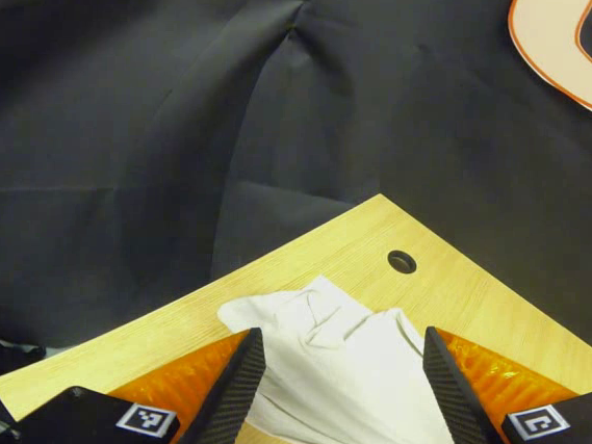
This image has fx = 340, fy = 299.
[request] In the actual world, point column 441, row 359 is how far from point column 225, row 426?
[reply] 8.5 centimeters.
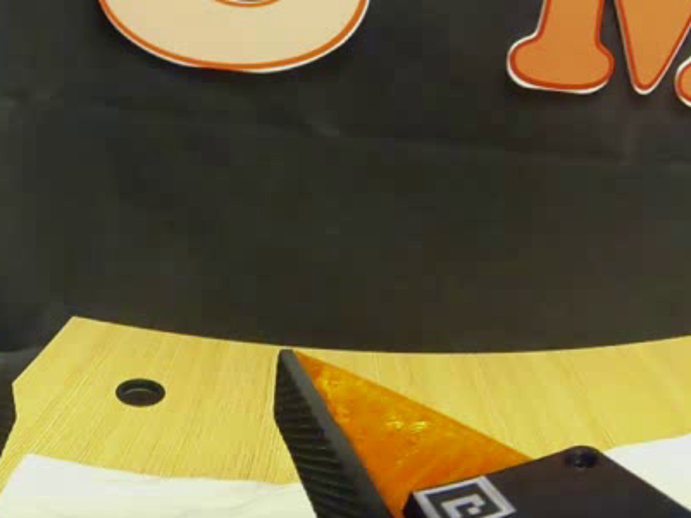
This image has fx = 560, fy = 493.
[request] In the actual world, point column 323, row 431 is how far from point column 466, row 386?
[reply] 52.1 centimeters.
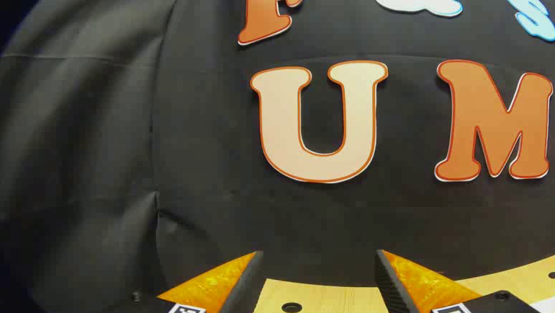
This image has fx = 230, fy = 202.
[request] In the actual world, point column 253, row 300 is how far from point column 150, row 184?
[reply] 62.7 centimeters.
